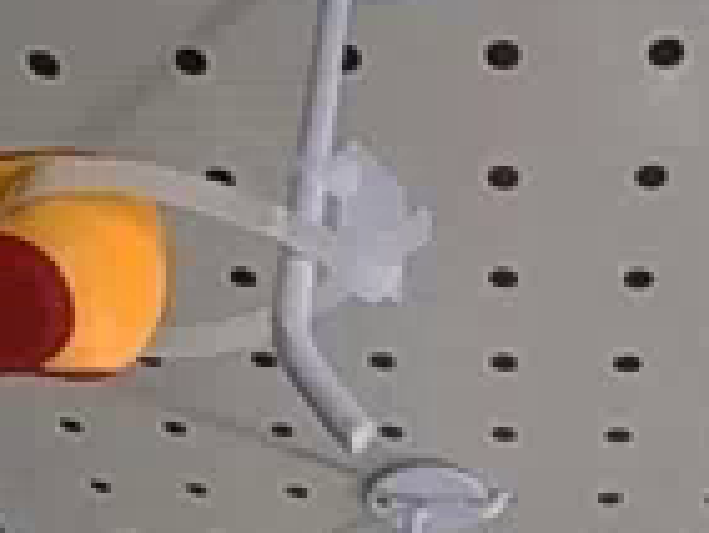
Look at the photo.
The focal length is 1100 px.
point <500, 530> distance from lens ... 31 centimeters
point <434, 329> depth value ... 25 centimeters
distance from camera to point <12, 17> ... 20 centimeters
